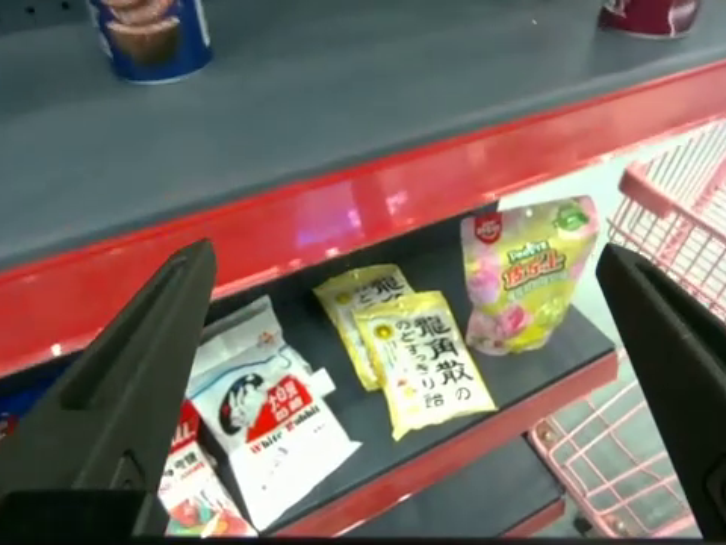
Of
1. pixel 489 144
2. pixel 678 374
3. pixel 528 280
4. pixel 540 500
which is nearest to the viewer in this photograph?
pixel 678 374

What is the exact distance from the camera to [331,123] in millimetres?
275

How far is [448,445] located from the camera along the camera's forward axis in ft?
1.93

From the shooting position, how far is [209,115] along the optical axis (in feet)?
0.95

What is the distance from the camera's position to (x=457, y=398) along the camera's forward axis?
0.60 meters

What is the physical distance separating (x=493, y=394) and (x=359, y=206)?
0.45 m

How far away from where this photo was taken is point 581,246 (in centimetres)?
59.4

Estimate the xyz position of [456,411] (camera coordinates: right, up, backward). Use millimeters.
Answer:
(112, -167, -591)

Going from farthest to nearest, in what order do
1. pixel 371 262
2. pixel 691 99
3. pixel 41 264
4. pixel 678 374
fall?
pixel 371 262 > pixel 691 99 > pixel 41 264 > pixel 678 374

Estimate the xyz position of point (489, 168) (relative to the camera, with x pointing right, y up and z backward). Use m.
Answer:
(0.071, 0.058, -0.278)

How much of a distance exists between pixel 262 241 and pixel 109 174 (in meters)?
0.09

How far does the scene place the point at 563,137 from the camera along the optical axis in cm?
29.3

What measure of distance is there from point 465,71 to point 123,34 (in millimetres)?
211

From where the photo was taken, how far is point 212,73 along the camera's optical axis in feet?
1.10

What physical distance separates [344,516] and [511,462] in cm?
52.8

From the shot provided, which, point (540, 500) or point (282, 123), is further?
point (540, 500)

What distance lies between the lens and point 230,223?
233 millimetres

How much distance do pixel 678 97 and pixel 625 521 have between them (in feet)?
2.94

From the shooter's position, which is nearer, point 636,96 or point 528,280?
point 636,96

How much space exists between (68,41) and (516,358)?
591 mm

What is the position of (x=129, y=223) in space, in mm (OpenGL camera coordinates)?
(-104, 22, -221)

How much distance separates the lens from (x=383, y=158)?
0.836 ft

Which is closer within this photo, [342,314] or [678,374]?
[678,374]
